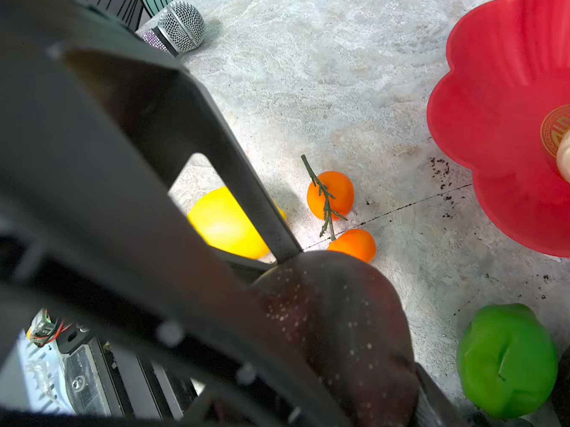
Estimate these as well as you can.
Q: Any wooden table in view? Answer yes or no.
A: No.
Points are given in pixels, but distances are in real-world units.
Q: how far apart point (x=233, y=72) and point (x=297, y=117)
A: 11.9 cm.
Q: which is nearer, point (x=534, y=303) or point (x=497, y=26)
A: Point (x=534, y=303).
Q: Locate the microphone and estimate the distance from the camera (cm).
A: (x=181, y=26), 37.3 cm
